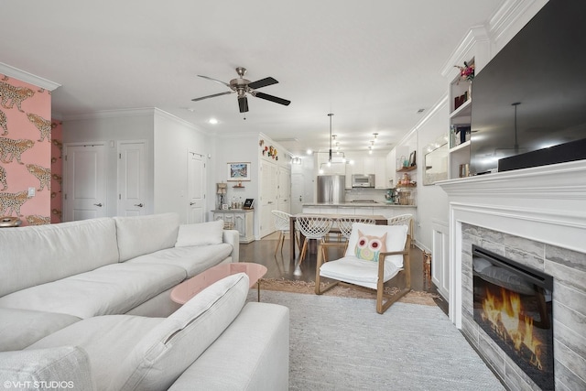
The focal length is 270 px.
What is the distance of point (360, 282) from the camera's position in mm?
2564

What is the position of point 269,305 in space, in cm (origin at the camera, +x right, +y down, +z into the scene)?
(-10, 47, 115)

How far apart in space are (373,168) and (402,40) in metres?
5.94

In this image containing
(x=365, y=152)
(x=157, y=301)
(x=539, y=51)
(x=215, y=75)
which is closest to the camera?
(x=539, y=51)

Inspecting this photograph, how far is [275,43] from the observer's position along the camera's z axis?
2607mm

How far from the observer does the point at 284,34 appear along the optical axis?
2.46 m

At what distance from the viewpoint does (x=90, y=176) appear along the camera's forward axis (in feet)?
16.2

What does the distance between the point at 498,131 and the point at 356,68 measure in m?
1.77

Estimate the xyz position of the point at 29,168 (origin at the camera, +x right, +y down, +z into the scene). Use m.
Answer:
(-3.34, -0.35, 3.41)

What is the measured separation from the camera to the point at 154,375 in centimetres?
64

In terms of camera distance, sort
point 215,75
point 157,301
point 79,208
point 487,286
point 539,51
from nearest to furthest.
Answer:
point 539,51
point 487,286
point 157,301
point 215,75
point 79,208

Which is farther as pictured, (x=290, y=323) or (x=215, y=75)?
(x=215, y=75)

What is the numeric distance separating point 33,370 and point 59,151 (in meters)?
6.24

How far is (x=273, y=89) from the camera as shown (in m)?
3.70

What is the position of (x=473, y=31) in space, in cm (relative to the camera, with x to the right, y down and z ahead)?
(160, -145, 237)

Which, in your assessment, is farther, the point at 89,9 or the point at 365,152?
the point at 365,152

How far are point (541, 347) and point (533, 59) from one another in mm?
1507

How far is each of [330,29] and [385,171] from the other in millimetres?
6459

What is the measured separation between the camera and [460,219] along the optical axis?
222 centimetres

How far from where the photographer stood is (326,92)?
3.83m

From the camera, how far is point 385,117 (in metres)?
5.03

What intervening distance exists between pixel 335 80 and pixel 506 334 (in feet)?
9.89

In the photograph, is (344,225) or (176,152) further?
(176,152)
